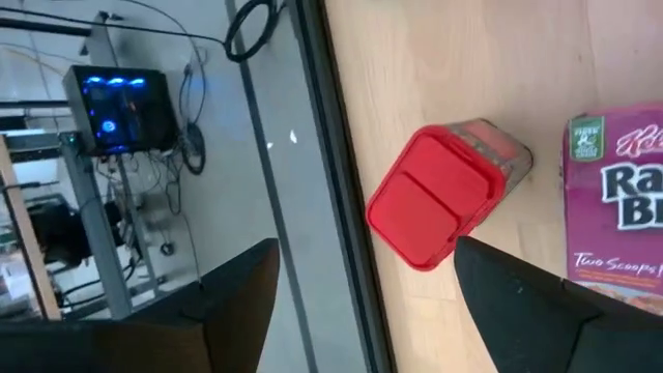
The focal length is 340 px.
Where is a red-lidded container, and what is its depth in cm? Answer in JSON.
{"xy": [461, 165], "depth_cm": 14.6}
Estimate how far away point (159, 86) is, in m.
2.181
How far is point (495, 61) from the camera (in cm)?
20.0
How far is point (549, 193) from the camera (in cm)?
19.7
